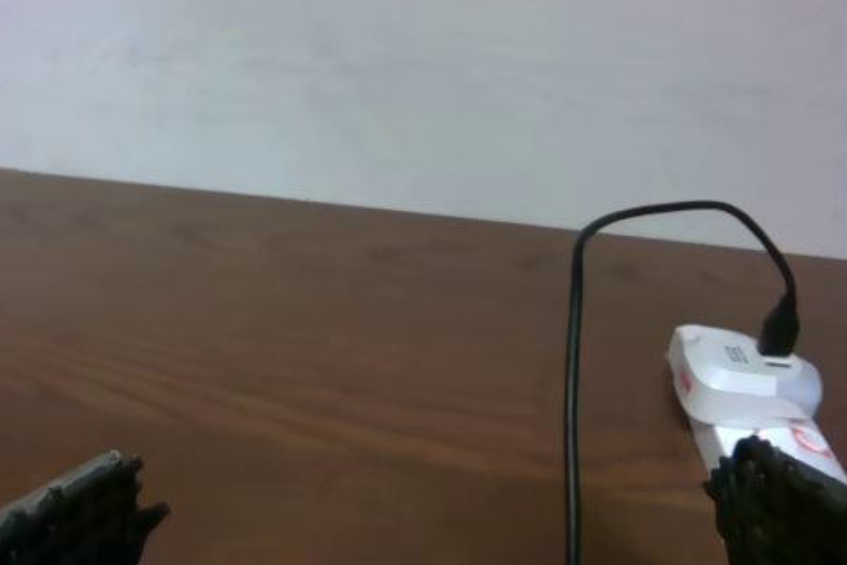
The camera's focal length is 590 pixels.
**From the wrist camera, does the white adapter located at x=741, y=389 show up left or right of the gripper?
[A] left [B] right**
B

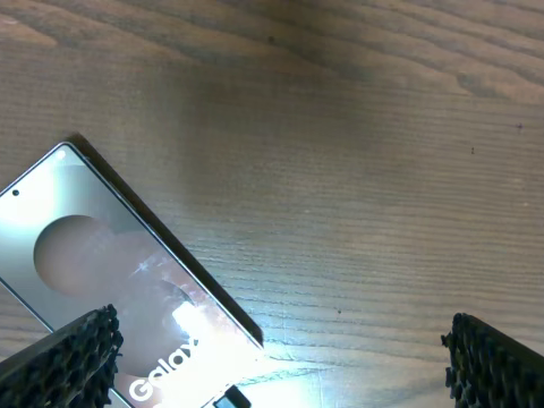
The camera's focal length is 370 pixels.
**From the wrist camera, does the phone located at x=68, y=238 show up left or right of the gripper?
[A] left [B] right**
A

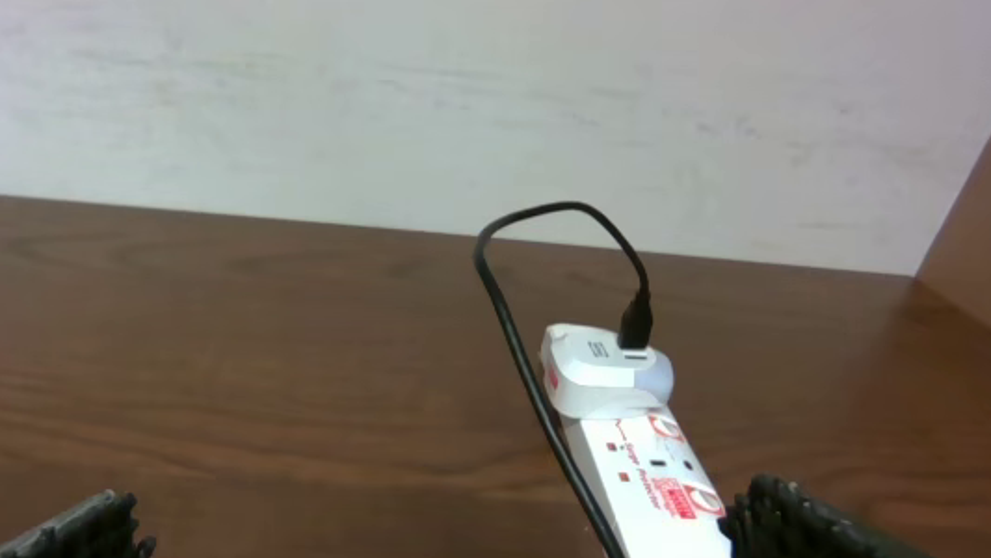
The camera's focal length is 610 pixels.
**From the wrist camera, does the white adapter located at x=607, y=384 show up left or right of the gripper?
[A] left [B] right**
B

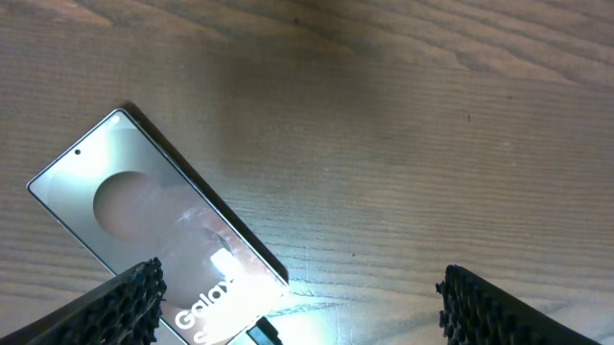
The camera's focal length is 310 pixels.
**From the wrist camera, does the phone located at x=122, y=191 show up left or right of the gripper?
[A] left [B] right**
A

